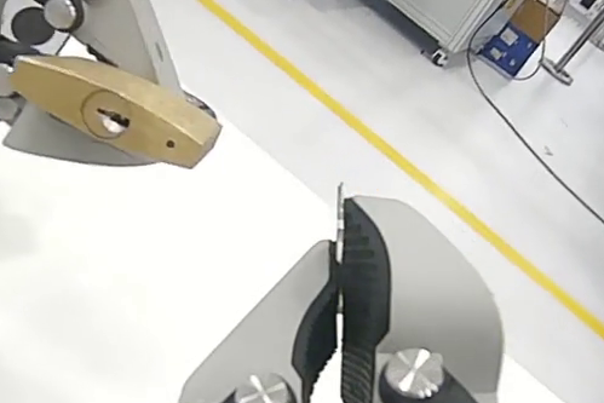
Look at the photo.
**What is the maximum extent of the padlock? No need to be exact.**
around 5 cm

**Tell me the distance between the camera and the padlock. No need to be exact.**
around 14 cm

